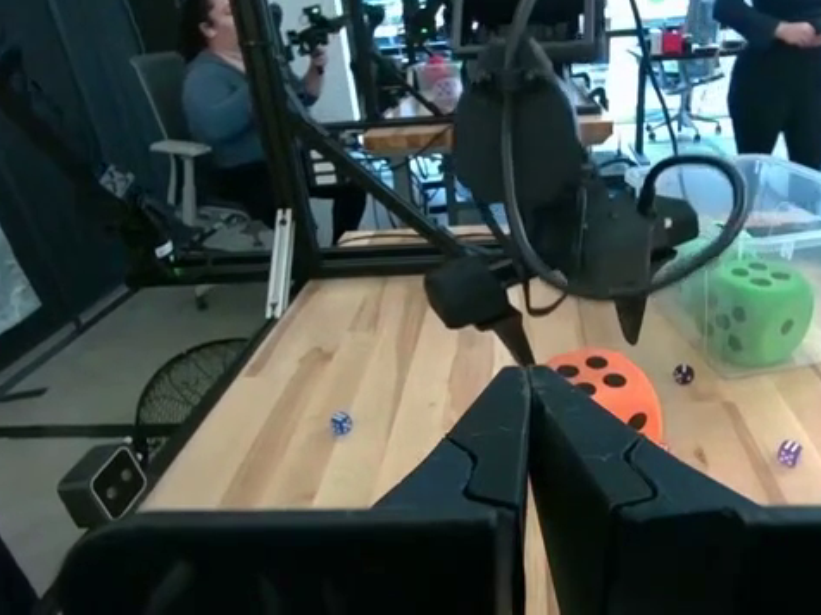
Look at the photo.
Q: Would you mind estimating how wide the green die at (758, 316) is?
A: Looks like 9.2 cm.
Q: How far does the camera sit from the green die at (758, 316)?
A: That's 50.0 cm.
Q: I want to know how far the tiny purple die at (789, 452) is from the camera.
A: About 42.8 cm from the camera.
